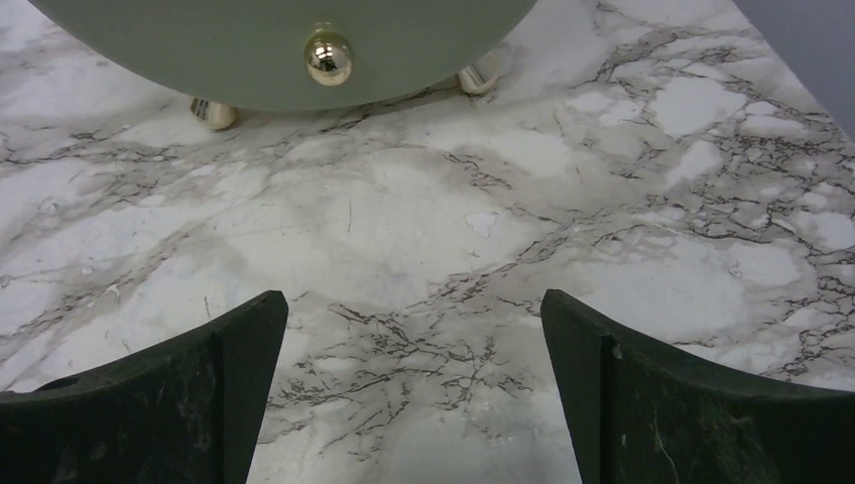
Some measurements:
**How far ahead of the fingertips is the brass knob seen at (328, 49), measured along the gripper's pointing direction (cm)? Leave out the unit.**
11.0

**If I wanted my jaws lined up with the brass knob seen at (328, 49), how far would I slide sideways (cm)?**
left: 3.8

